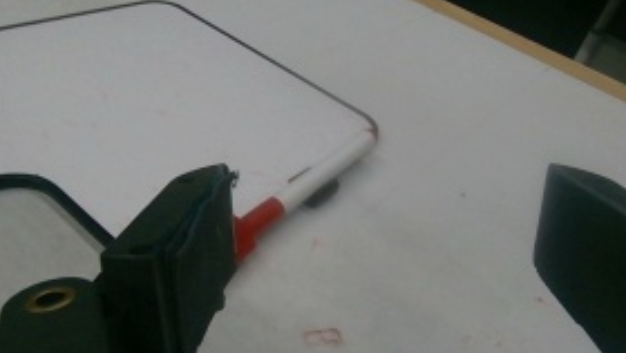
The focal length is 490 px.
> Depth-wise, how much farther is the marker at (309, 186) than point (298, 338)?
5.5 cm.
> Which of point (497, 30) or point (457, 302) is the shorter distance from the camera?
Point (457, 302).
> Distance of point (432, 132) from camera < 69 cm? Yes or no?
Yes.
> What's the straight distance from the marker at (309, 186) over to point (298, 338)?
7.7 cm.
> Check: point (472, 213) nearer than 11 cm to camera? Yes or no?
No.
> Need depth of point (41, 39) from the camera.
29.7 cm.
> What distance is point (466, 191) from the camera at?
25.9 cm.
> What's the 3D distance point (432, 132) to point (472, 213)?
7.1 cm.
